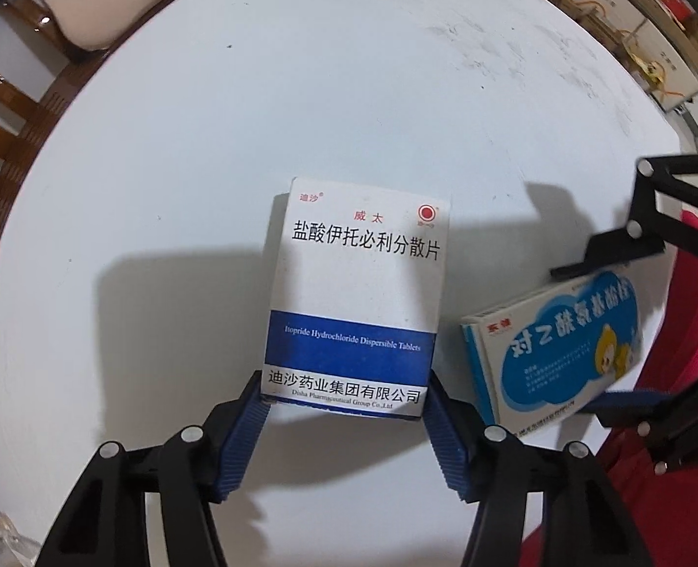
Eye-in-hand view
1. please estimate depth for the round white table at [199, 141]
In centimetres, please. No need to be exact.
Approximately 16cm.
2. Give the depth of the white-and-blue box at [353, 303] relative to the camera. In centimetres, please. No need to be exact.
10cm.
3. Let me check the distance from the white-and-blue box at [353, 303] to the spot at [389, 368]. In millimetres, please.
About 26mm, straight-line.
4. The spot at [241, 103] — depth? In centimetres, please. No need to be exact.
Its depth is about 16cm.
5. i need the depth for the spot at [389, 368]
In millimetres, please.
Close to 101mm.
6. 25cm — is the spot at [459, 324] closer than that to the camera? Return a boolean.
True
